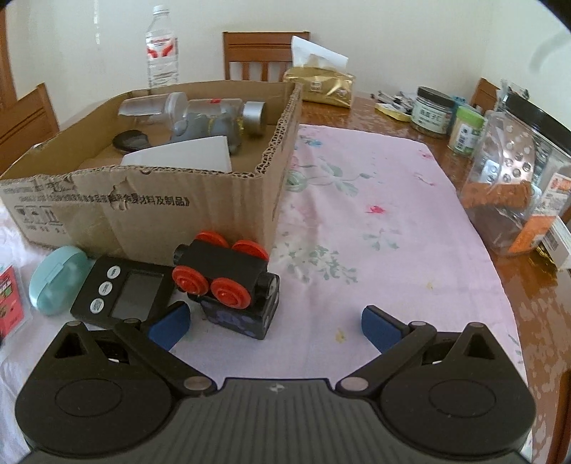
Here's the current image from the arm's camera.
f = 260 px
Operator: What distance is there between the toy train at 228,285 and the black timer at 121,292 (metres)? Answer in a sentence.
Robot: The toy train at 228,285 and the black timer at 121,292 sit about 0.086 m from each other.
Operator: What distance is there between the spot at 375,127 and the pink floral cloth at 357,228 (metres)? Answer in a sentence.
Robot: The spot at 375,127 and the pink floral cloth at 357,228 sit about 0.264 m from each other.
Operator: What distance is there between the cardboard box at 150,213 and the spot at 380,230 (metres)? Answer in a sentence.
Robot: The cardboard box at 150,213 and the spot at 380,230 sit about 0.168 m from each other.
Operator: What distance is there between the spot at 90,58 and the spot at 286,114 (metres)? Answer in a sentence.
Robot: The spot at 90,58 and the spot at 286,114 sit about 1.624 m from each other.
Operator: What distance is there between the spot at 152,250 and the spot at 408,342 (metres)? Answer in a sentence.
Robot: The spot at 152,250 and the spot at 408,342 sit about 0.145 m from each other.
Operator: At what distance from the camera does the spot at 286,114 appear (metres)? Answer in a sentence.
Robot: The camera is separated from the spot at 286,114 by 0.169 m.
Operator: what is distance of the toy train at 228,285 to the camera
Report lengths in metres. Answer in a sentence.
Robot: From the viewpoint of this photo, the toy train at 228,285 is 0.112 m away.
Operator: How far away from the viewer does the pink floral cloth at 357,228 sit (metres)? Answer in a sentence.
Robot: The camera's distance to the pink floral cloth at 357,228 comes out to 0.203 m.
